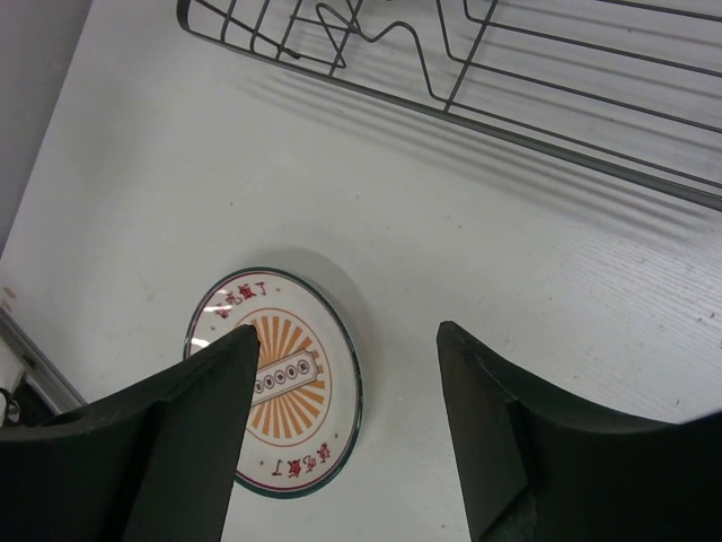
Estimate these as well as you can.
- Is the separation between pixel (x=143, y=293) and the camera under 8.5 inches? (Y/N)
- N.
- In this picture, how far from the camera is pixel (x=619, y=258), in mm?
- Maybe 295 millimeters.
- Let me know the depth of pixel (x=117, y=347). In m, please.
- It's 0.498 meters away.
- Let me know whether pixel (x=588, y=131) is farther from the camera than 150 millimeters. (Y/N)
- Y.
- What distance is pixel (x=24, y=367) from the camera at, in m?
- It's 0.567 meters away.
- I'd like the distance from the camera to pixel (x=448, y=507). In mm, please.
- Roughly 337 millimeters from the viewpoint.
